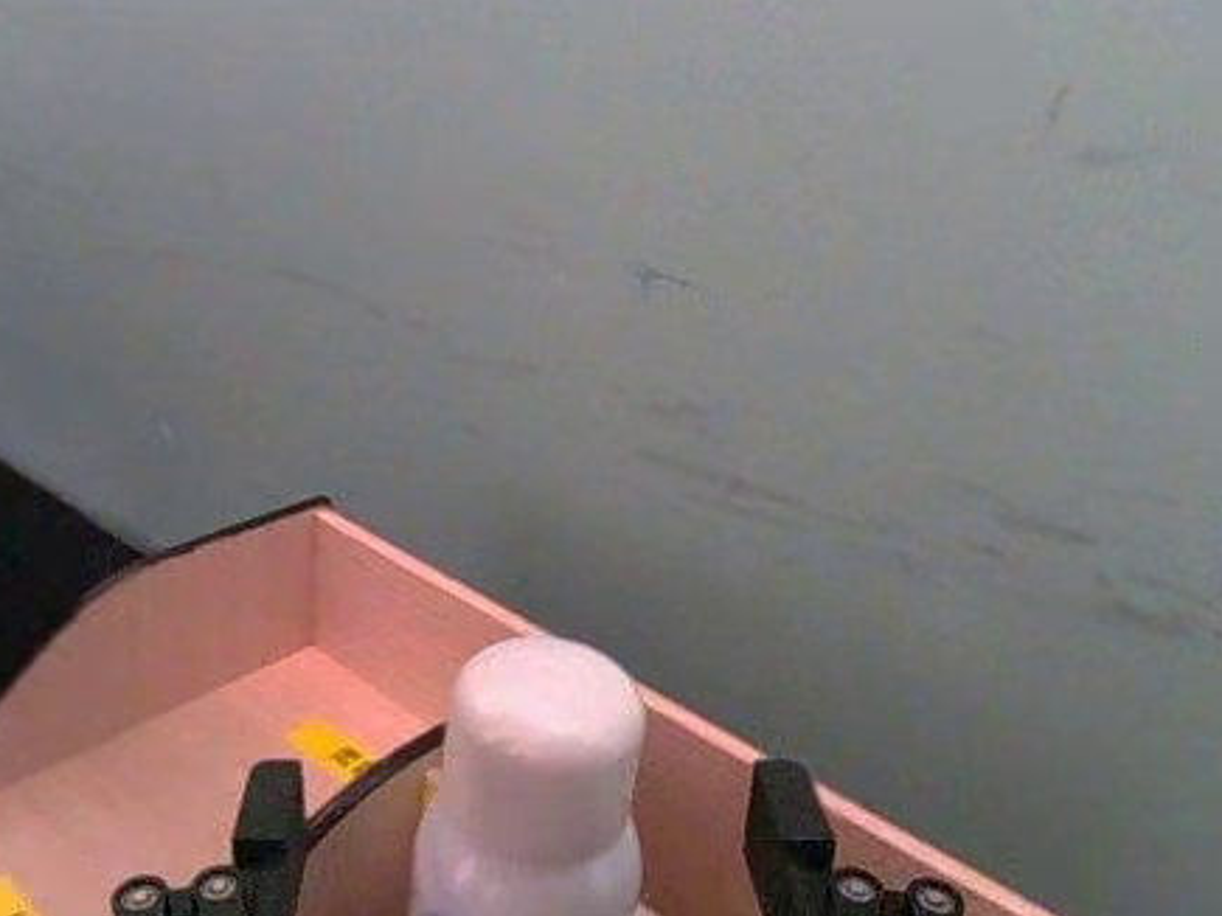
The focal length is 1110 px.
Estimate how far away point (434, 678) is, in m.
0.348
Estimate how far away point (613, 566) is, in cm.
39.9
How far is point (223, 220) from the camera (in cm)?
49.2
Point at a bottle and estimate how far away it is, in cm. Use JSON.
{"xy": [523, 900], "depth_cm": 19.3}
